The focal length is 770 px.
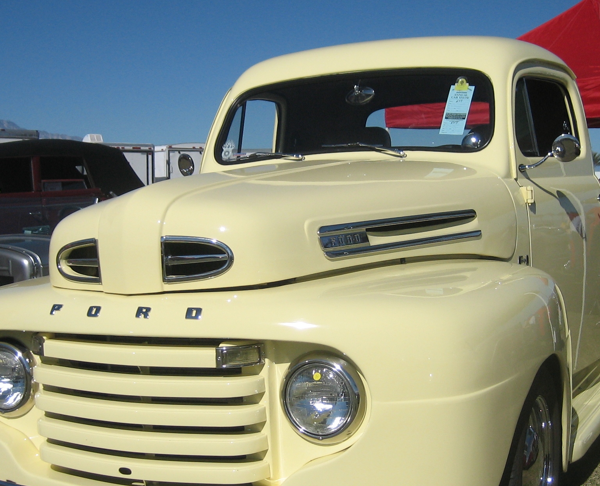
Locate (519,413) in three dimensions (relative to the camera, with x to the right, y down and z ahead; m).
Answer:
(0.63, 0.49, 2.18)

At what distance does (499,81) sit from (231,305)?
1.78 metres

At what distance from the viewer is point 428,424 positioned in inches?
75.4

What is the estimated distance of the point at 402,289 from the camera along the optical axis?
2.19 m

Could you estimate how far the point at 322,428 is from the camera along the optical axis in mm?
2035

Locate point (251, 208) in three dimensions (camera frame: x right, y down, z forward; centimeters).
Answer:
(-14, -10, 228)

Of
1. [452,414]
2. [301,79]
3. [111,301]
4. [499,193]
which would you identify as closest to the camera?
[452,414]

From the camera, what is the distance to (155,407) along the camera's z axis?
215cm

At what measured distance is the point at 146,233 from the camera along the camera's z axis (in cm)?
226

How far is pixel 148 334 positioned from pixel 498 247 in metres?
1.38

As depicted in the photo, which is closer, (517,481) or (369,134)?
(517,481)

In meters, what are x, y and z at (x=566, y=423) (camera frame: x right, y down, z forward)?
(0.94, 0.63, 2.67)

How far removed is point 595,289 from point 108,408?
263 cm

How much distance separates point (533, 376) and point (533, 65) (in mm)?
1835

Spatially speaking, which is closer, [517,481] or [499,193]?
[517,481]

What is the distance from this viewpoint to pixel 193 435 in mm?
2128

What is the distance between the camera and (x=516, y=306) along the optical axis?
227 centimetres

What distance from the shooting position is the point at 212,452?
2.09 meters

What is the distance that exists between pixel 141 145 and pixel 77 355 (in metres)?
18.5

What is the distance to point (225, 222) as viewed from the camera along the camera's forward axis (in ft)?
7.31

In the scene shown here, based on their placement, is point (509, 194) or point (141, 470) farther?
point (509, 194)

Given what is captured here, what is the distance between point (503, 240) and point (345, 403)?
45.8 inches

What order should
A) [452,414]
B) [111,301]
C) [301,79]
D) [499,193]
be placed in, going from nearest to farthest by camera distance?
[452,414] < [111,301] < [499,193] < [301,79]
